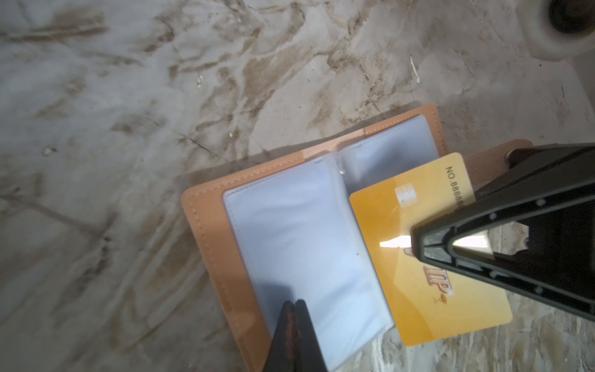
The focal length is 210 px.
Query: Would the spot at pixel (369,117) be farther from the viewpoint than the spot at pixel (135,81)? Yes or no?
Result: Yes.
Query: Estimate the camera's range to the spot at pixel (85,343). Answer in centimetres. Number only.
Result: 7.9
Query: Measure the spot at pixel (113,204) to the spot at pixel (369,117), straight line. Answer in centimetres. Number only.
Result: 14.0
